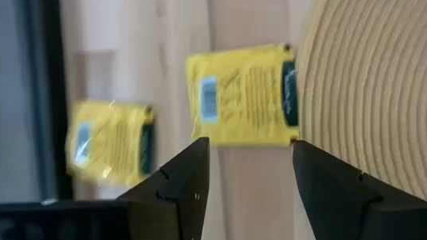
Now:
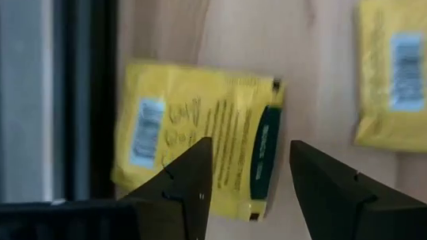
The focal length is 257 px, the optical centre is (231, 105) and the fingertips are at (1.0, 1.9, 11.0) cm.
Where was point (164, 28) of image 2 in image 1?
[91, 81]
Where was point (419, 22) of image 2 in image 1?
[214, 70]
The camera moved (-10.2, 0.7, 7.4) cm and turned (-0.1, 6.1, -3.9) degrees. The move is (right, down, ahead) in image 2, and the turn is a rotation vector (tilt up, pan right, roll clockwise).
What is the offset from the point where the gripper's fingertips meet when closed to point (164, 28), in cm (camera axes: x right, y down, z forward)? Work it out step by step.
Match in image 1: (91, 81)
Lens distortion: small
Without the rotation = (91, 81) rotated by (0.1, -6.1, 3.9) degrees = (55, 68)
Disparity in x = 55 - 164 = -109 px
Pixels from centre = 55 - 231 = -176 px
Depth = (focal length * move right - pixels from centre * move ahead) / disparity = (257 * (-10.2) - (-176) * 7.4) / (-109) = (-2621.4 - (-1302.4)) / (-109) = -1319 / (-109) = 12.1 cm
Right of the camera = (x - centre x) * depth / focal length = (164 - 231) * 12.1 / 257 = -3.2 cm
Down from the camera = (y - centre y) * depth / focal length = (28 - 105) * 12.1 / 257 = -3.6 cm
Offset = (right, down, depth) - fingertips = (-3.2, -3.6, 12.1) - (1.0, 1.9, 11.0) = (-4.2, -5.5, 1.1) cm
Between the fingers? no
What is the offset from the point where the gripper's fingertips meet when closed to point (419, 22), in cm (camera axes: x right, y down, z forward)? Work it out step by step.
Match in image 1: (214, 70)
Lens distortion: small
Without the rotation = (214, 70) rotated by (0.1, -6.1, 3.9) degrees = (189, 67)
Disparity in x = 189 - 419 = -230 px
Pixels from centre = 189 - 231 = -42 px
Depth = (focal length * move right - pixels from centre * move ahead) / disparity = (257 * (-10.2) - (-42) * 7.4) / (-230) = (-2621.4 - (-310.8)) / (-230) = -2310.6 / (-230) = 10.0 cm
Right of the camera = (x - centre x) * depth / focal length = (419 - 231) * 10.0 / 257 = 7.3 cm
Down from the camera = (y - centre y) * depth / focal length = (22 - 105) * 10.0 / 257 = -3.2 cm
Offset = (right, down, depth) - fingertips = (7.3, -3.2, 10.0) - (1.0, 1.9, 11.0) = (6.3, -5.1, -1.0) cm
Between the fingers? no
